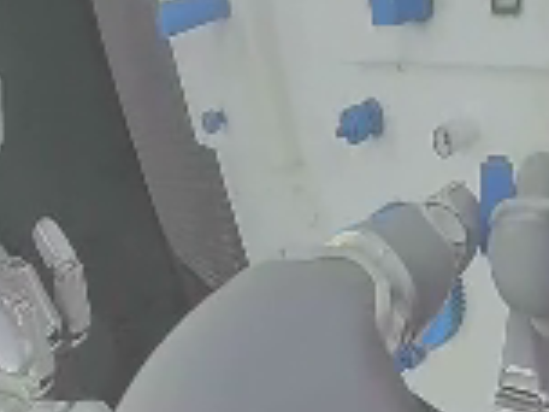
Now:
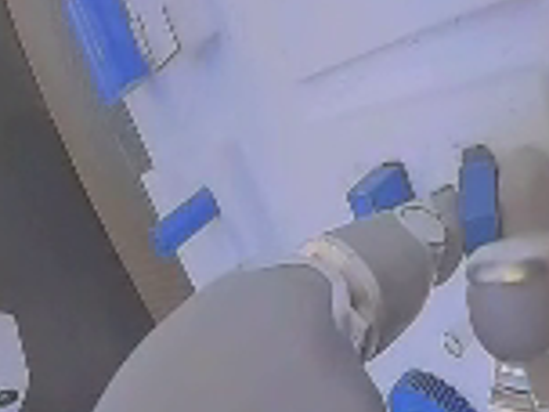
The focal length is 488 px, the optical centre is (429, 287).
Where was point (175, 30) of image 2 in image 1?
out of view
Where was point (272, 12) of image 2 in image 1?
out of view
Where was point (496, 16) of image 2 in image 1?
out of view
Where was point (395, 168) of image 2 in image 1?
out of view
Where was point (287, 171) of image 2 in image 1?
out of view
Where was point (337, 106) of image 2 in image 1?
out of view
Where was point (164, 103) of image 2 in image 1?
out of view
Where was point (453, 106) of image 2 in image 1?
out of view
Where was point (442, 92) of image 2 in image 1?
out of view
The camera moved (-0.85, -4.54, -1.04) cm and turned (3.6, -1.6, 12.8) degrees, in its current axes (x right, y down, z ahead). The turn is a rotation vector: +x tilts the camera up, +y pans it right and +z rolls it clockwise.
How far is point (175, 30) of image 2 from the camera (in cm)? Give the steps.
Match in image 1: out of view, so can't triangulate
Depth by eye ≈ 17.9 cm
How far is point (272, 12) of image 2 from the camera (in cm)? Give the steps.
Match in image 1: out of view, so can't triangulate
Depth by eye ≈ 15.5 cm
